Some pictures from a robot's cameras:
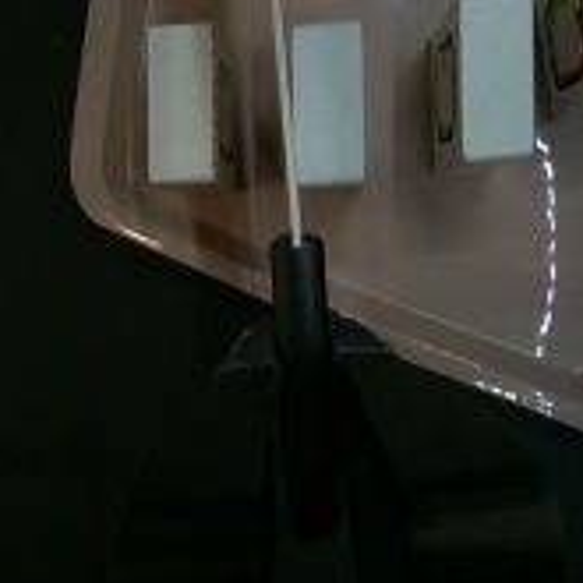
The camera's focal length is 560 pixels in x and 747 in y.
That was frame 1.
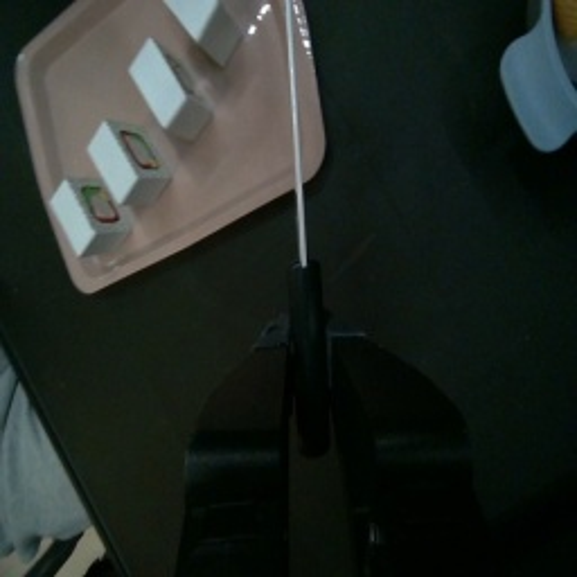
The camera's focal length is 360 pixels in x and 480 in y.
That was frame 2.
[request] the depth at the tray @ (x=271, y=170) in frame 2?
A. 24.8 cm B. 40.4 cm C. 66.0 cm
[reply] A. 24.8 cm
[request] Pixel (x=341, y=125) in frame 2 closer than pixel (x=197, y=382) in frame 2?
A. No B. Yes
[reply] B. Yes
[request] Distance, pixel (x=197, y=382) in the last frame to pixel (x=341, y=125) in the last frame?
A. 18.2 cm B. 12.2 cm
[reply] A. 18.2 cm
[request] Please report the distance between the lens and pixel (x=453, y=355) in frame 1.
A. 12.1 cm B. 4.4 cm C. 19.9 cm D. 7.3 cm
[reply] C. 19.9 cm
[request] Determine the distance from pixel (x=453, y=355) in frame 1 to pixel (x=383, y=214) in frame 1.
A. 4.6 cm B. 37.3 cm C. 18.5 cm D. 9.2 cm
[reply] A. 4.6 cm
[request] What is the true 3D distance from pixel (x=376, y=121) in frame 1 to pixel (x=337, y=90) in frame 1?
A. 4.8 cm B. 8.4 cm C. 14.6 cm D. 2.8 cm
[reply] A. 4.8 cm
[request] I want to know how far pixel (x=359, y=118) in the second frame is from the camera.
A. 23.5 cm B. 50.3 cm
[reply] A. 23.5 cm
